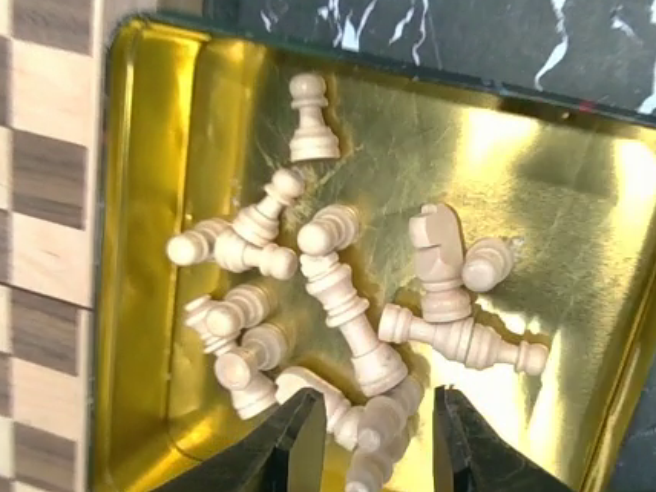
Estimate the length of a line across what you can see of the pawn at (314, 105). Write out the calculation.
True size ≈ 2.7 cm
Edge pixels: (314, 74), (314, 158)
Size in the image = 158 − 74 = 84 px
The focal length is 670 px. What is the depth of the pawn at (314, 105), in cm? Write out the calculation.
Distance from the camera = focal length × true size / size in the image = 670 × 2.7 / 84 = 21.5 cm
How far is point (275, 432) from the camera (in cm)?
11.3
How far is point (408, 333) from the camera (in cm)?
22.8
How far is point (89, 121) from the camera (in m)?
0.22
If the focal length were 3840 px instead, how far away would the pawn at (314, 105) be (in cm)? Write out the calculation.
Distance from the camera = focal length × true size / size in the image = 3840 × 2.7 / 84 = 123.4 cm
